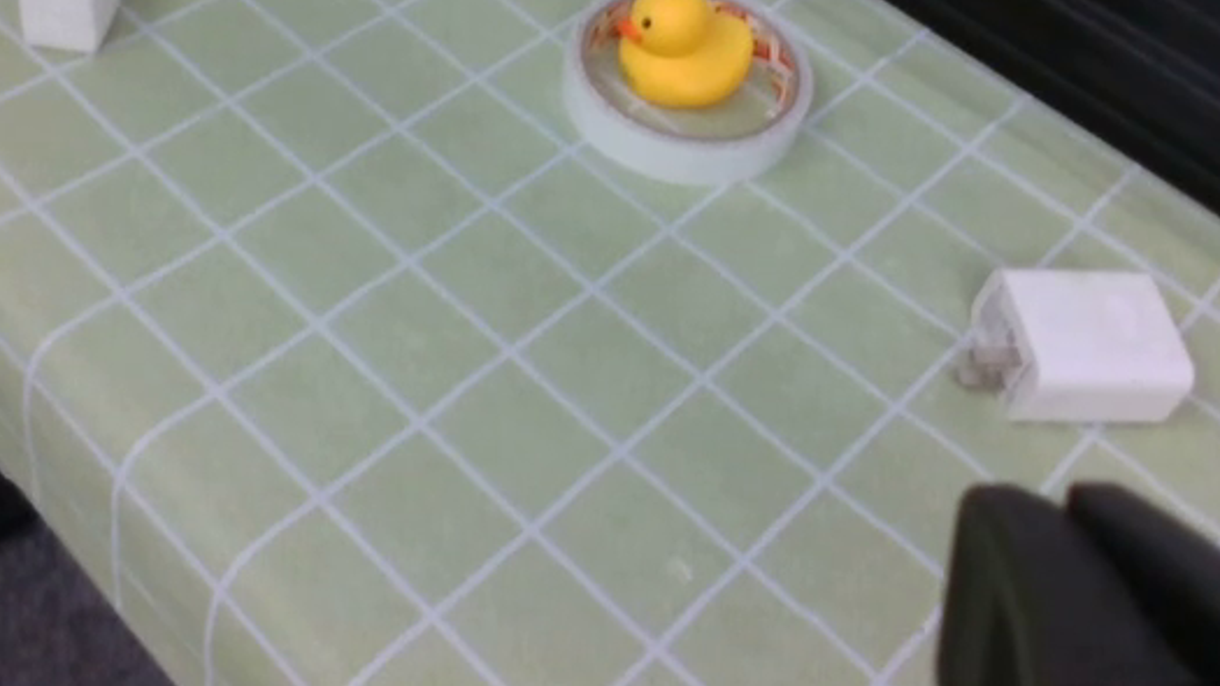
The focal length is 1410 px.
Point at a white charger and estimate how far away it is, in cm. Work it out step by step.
Position in the image: (1084, 345)
Opposite edges: (963, 345), (1183, 345)
Size in pixels = 1183 - 963 = 220 px
Physical size ≈ 6.8 cm
Distance from the camera = focal length × physical size / size in pixels = 1410 × 6.8 / 220 = 43.6 cm
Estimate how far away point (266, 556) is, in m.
0.394
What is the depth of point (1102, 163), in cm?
52.9
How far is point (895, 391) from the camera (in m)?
0.454
